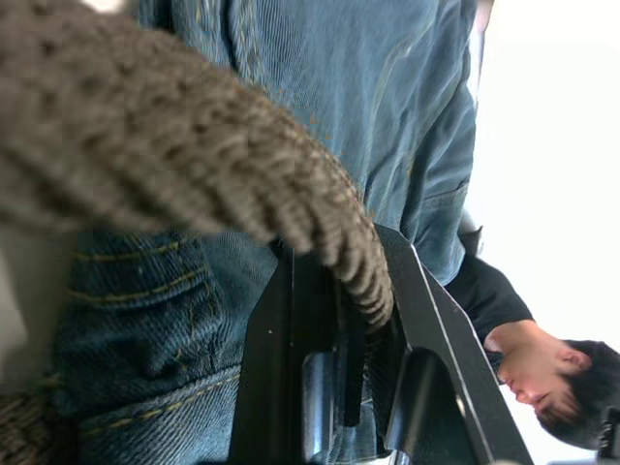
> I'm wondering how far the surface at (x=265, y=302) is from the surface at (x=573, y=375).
1039 millimetres.
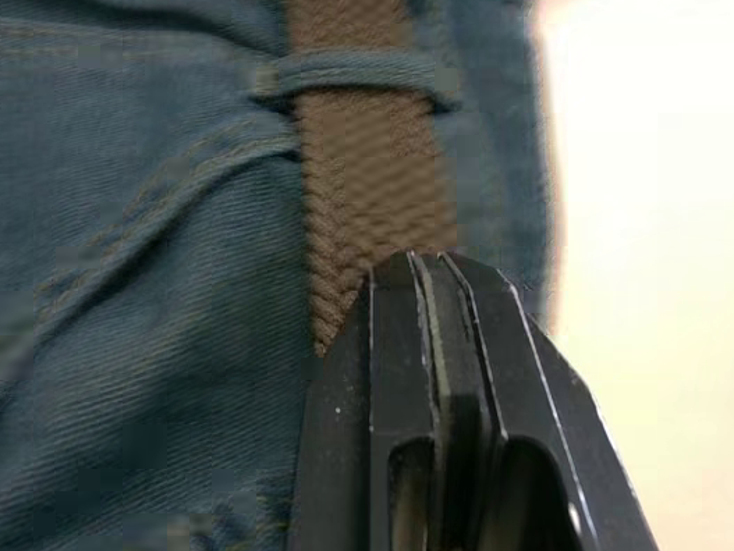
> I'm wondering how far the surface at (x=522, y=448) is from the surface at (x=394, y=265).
33 millimetres.
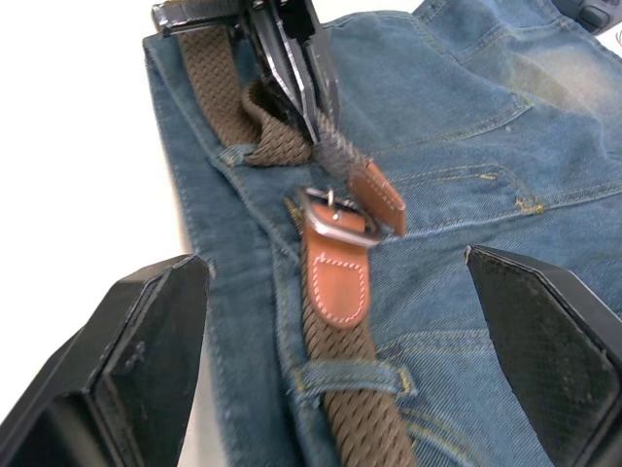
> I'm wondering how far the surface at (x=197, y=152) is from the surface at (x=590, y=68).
364 millimetres.
